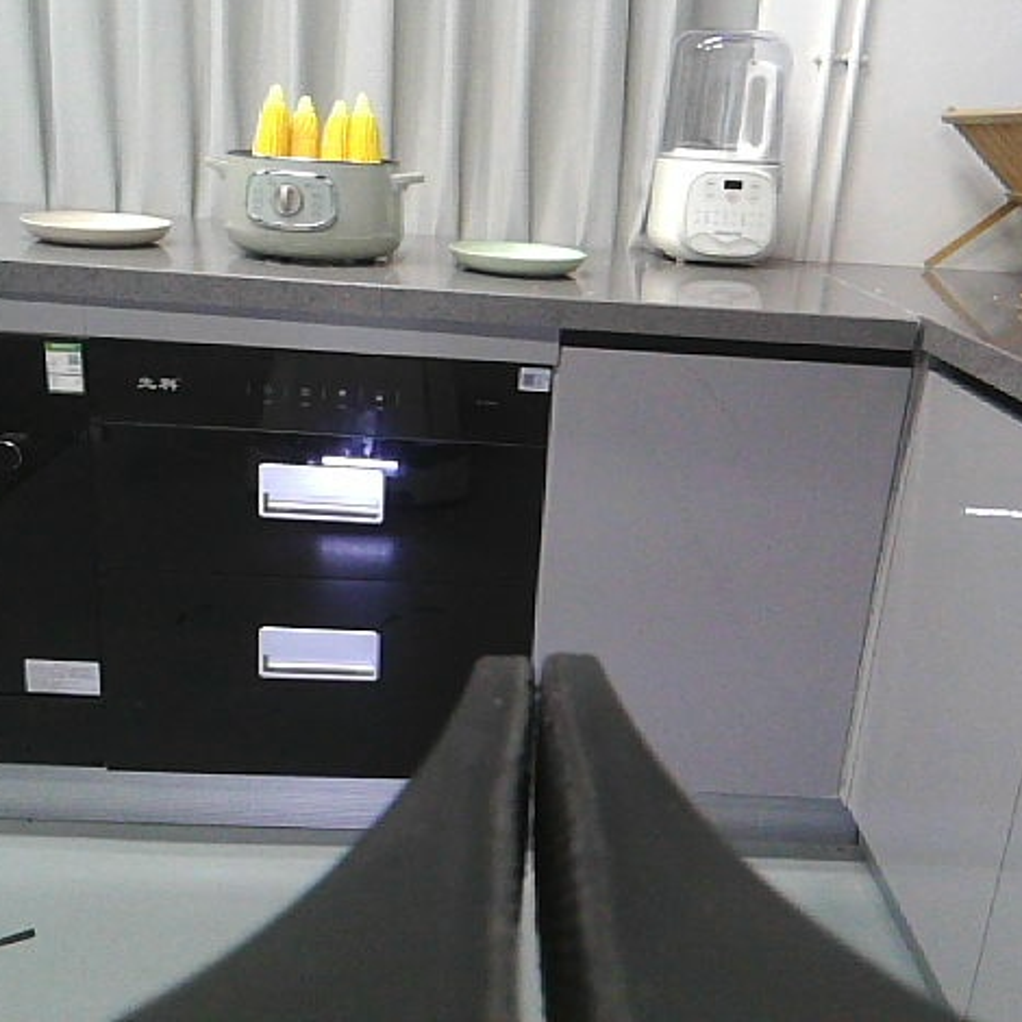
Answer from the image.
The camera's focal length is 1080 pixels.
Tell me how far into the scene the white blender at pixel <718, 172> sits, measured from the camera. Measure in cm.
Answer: Depth: 171.4cm.
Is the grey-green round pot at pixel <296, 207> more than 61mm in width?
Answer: Yes.
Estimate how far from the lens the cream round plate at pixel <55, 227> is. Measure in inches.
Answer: Approximately 56.1in.
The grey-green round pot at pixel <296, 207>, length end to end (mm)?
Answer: Roughly 236mm at its longest.
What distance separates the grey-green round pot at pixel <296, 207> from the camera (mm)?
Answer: The camera is 1398mm from the grey-green round pot at pixel <296, 207>.
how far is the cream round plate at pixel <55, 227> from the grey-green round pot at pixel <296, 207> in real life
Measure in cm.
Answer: ~32.4cm
